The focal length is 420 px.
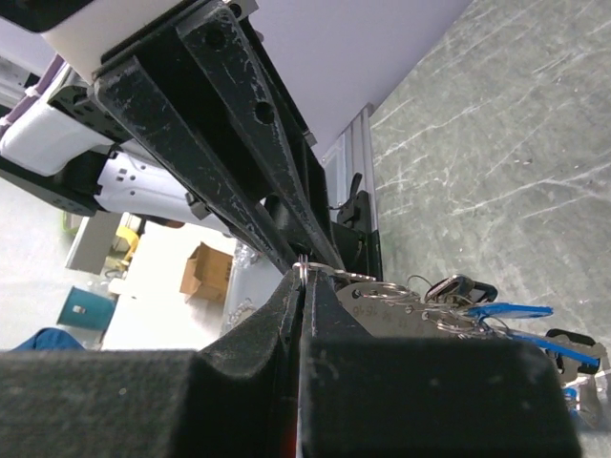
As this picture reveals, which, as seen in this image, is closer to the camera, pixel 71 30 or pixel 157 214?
pixel 71 30

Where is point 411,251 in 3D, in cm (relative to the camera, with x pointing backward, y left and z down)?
(-47.1, -12.3, 2.6)

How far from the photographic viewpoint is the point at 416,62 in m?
0.65

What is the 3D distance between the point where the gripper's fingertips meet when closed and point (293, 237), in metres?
0.04

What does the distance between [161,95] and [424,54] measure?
584mm

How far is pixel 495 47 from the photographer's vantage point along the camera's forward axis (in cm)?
47.3

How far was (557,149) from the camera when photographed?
13.59 inches

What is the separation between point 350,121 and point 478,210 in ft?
1.33

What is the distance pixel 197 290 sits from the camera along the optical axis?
285.0 cm

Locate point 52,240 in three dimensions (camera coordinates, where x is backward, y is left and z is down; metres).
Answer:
(-2.993, 1.779, 0.084)

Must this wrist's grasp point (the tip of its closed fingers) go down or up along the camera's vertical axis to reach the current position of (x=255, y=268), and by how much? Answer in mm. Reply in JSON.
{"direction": "down", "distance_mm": 71}

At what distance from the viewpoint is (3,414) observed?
32 mm

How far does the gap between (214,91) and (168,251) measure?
323.8 cm

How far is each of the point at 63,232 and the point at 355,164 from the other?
117.23 inches

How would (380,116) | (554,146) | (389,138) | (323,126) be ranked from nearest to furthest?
(554,146)
(389,138)
(380,116)
(323,126)

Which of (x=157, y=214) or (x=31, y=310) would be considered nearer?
(x=157, y=214)

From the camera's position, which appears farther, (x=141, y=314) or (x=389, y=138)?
(x=141, y=314)

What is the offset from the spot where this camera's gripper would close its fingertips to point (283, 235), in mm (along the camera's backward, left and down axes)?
(-33, 11, -15)

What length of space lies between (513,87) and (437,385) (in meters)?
0.47

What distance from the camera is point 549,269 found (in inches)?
12.31

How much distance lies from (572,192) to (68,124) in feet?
1.36

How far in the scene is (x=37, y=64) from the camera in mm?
763

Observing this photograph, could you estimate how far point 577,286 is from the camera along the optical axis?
0.29 metres

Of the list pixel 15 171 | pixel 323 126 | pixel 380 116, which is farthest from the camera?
pixel 323 126

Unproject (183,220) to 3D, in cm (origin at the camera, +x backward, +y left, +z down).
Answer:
(-50.6, 14.6, -1.0)

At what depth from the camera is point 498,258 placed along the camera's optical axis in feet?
1.18

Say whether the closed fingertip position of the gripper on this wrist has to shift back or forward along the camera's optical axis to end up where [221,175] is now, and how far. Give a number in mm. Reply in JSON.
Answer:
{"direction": "forward", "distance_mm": 26}
